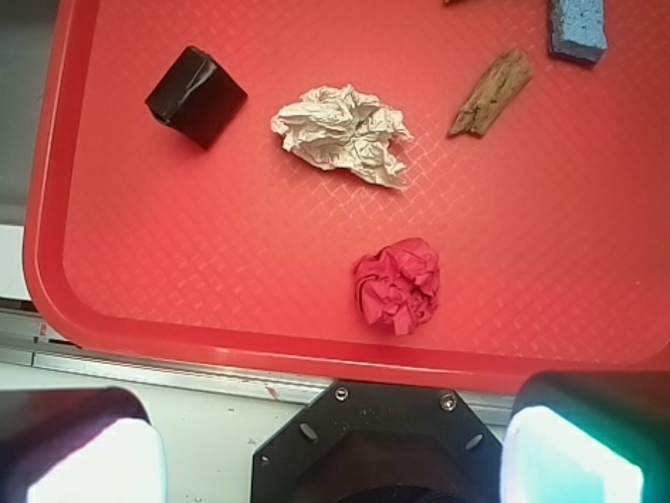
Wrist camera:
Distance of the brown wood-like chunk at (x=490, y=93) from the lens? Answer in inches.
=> about 10.9 in
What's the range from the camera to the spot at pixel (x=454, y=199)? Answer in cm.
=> about 28.7 cm
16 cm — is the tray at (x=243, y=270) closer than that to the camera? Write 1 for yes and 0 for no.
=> 0
